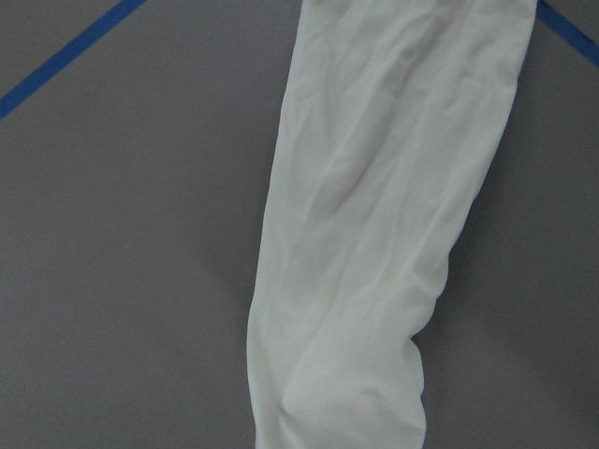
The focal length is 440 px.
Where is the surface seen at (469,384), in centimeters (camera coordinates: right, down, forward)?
(7.5, 7.0, 19.4)

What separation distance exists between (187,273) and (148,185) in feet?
0.159

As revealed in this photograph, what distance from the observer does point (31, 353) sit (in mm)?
203

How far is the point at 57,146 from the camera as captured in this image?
0.221 m

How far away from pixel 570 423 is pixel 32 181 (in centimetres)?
27.7

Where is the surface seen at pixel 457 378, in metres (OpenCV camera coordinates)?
(0.070, 0.068, 0.194)

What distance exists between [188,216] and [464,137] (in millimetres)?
137

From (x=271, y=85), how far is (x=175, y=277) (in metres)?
0.107

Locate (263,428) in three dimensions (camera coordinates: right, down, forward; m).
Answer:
(-0.016, 0.087, 0.188)

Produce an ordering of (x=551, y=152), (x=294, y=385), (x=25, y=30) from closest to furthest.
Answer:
(x=294, y=385)
(x=551, y=152)
(x=25, y=30)

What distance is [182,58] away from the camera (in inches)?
8.93

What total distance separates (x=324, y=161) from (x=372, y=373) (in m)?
0.099

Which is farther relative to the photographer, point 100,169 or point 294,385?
point 100,169

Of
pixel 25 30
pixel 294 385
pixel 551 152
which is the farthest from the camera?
pixel 25 30

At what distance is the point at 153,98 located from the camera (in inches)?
8.79

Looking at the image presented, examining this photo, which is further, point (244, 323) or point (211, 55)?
point (211, 55)

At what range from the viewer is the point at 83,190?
216 millimetres

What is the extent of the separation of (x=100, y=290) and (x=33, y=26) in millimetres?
149

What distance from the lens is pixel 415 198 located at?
202mm

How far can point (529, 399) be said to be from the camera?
192 mm

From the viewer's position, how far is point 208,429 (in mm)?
194

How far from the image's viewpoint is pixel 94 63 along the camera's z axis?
0.749 feet

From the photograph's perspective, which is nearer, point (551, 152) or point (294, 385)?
point (294, 385)
